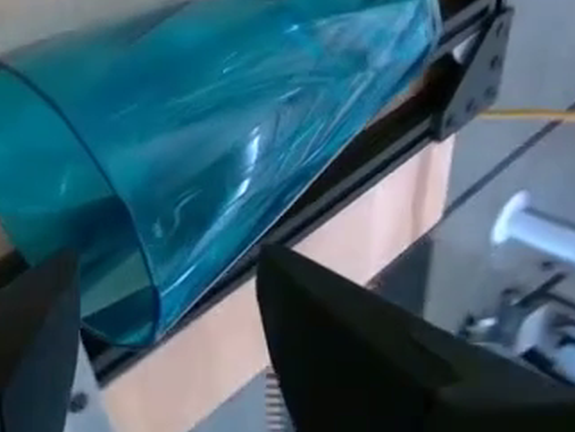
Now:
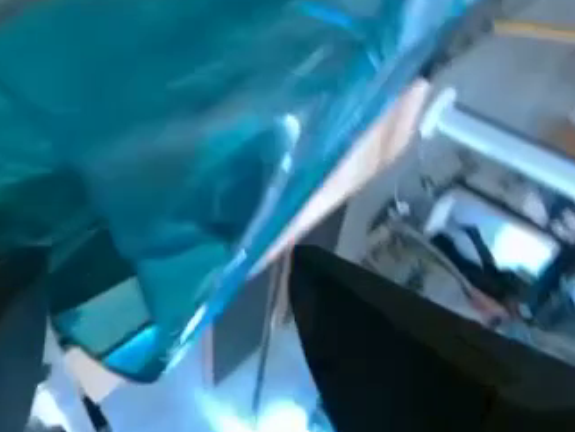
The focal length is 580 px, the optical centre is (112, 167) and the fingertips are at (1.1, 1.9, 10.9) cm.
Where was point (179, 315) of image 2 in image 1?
[169, 275]
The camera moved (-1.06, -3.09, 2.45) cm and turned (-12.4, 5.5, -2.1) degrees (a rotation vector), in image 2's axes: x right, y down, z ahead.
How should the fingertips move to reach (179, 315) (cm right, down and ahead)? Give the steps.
Match in image 1: (169, 275)
Lens distortion: small
Corrected for the turn = (169, 275) rotated by (12.4, -5.5, 2.1) degrees = (111, 149)
Parallax in y = 149 - 315 = -166 px
Pixels from centre = 149 - 167 = -18 px
Depth = (focal length × move down - pixels from centre × move ahead) / parallax = (580 × (-3.09) - (-18) × 2.45) / (-166) = (-1792.2 - (-44.1)) / (-166) = -1748.1 / (-166) = 10.5 cm
Right of the camera = (x - centre x) × depth / focal length = (179 - 112) × 10.5 / 580 = 1.2 cm
Down from the camera = (y - centre y) × depth / focal length = (315 - 167) × 10.5 / 580 = 2.7 cm
Offset = (right, down, depth) - fingertips = (1.2, 2.7, 10.5) - (1.1, 1.9, 10.9) = (0.1, 0.8, -0.4) cm
Between the fingers? yes
